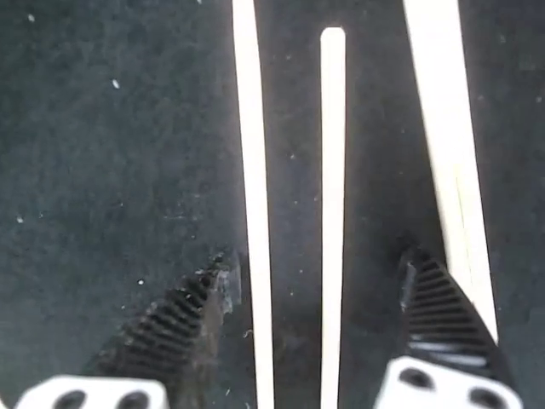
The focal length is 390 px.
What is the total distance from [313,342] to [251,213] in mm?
57

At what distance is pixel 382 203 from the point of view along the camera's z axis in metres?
0.118

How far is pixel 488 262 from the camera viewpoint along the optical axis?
0.425ft

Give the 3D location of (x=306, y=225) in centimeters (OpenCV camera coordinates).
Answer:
(1.2, 0.8, 12.0)

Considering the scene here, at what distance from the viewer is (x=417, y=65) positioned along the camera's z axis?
0.335 ft

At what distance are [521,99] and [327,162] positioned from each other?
5.6 centimetres

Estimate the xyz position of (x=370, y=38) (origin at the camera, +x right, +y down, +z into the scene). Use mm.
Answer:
(26, -41, 99)

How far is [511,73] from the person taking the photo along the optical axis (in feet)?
0.342

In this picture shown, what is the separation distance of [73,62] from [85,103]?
0.034 feet

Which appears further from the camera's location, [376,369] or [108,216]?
[376,369]

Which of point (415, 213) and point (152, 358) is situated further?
point (415, 213)

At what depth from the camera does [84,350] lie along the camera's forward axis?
13.7cm

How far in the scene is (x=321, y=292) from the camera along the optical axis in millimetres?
131

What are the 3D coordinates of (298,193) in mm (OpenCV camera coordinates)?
(9, -2, 116)

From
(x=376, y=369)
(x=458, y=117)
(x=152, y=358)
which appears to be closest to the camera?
(x=152, y=358)

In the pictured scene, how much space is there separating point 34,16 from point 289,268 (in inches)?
3.85

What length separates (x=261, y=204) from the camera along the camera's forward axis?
0.117 metres

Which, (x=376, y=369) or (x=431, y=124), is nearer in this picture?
(x=431, y=124)

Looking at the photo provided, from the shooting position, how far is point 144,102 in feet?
0.336

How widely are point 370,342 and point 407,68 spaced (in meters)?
0.095

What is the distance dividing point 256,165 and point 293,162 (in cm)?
1.1

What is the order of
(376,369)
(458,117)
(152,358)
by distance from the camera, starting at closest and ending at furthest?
1. (152,358)
2. (458,117)
3. (376,369)

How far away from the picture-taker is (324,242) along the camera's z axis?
0.404ft
